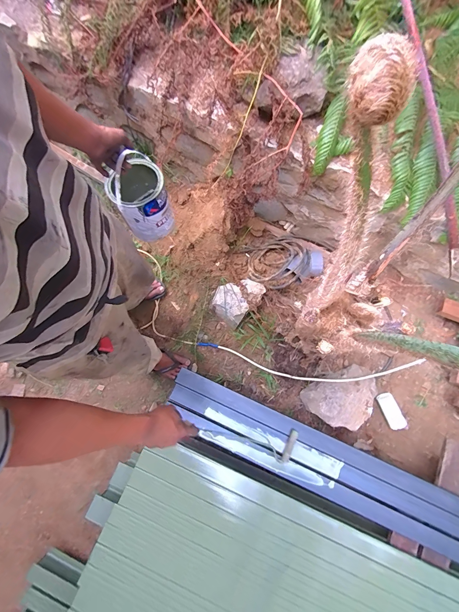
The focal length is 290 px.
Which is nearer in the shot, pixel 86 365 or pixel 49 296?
pixel 49 296

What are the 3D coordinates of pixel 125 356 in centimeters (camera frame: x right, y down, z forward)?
(-27.2, 13.2, 74.8)

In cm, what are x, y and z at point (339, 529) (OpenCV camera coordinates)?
(35.6, 72.7, 92.7)

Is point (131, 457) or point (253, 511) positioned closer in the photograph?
point (253, 511)

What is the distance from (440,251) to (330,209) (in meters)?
0.439

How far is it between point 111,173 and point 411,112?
0.970 meters

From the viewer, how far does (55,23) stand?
3.722 feet

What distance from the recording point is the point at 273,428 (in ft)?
3.234

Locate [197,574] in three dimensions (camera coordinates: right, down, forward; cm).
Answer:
(-9.9, 82.5, 87.7)

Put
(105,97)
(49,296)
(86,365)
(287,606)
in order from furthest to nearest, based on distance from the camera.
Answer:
(105,97)
(287,606)
(86,365)
(49,296)

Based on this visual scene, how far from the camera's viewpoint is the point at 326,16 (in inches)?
40.52

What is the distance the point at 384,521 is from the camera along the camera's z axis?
3.064 feet

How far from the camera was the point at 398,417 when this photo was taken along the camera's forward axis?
4.013ft

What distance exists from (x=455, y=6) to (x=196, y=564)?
2.061m

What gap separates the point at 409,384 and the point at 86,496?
1.468 meters

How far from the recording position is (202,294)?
135.8 cm

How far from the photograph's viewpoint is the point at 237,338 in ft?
4.228

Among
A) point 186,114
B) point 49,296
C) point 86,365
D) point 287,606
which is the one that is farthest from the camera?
point 186,114

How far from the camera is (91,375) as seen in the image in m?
0.662

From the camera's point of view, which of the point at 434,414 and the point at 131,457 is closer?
the point at 131,457

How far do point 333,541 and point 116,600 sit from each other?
690 millimetres

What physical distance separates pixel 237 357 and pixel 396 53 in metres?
1.137

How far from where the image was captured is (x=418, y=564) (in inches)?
35.67
